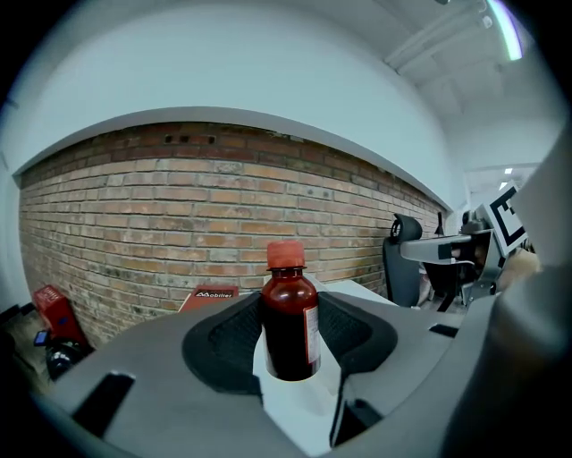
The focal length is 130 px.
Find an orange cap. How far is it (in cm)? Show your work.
Location: (284, 253)
Endpoints: (267, 255), (303, 252)
Apparent size = √((303 - 267)² + (255 - 252)²) = 36 px
Actual size ≈ 2.6 cm
Distance = focal length · actual size / apparent size = 130 · 2.6 / 36 = 9.4 cm
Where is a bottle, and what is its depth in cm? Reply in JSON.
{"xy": [289, 309], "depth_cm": 8.3}
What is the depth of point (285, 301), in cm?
8.4
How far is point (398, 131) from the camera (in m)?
0.571
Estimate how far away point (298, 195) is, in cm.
56.7
